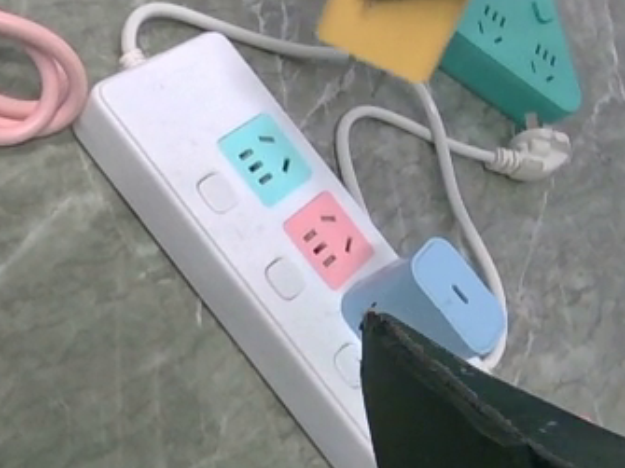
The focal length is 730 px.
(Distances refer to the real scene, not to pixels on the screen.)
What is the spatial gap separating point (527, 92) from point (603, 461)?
0.403 metres

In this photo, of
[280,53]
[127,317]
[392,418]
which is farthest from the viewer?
[280,53]

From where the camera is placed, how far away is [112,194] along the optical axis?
286 mm

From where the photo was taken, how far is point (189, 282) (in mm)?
286

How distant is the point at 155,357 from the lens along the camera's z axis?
0.267 meters

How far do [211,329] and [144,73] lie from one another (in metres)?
0.104

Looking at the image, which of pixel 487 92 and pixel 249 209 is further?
pixel 487 92

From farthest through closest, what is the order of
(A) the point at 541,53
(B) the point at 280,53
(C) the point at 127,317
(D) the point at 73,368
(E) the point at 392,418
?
(A) the point at 541,53 → (B) the point at 280,53 → (C) the point at 127,317 → (D) the point at 73,368 → (E) the point at 392,418

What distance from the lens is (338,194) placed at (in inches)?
12.46

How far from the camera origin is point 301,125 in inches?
14.47

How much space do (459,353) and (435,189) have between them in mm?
157

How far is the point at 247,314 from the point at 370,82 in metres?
0.189

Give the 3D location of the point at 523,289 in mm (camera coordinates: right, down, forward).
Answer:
(112, 30, 415)

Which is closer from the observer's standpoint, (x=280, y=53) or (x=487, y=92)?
(x=280, y=53)

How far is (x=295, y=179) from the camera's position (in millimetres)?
305

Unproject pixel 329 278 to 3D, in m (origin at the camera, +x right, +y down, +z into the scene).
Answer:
(0.006, 0.018, 0.293)

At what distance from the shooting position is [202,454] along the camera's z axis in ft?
0.863

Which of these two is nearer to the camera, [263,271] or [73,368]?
[73,368]

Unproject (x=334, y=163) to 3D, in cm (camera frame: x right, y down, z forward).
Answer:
(1.0, -3.5, 37.0)

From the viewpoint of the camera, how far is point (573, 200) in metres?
0.483

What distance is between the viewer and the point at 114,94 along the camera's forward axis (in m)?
0.269

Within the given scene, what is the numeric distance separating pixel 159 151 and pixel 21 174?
2.11 inches

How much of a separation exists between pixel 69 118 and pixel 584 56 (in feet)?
1.434
